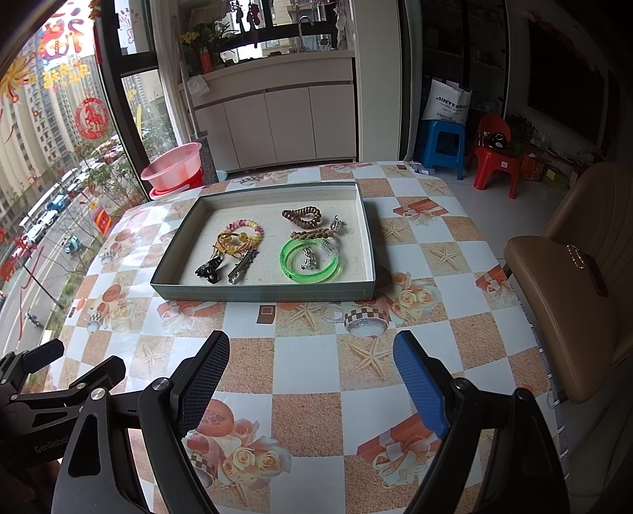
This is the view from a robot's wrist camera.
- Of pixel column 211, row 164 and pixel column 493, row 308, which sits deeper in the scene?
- pixel column 211, row 164
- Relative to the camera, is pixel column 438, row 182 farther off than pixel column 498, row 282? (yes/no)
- yes
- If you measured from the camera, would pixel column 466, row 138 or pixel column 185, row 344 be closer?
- pixel column 185, row 344
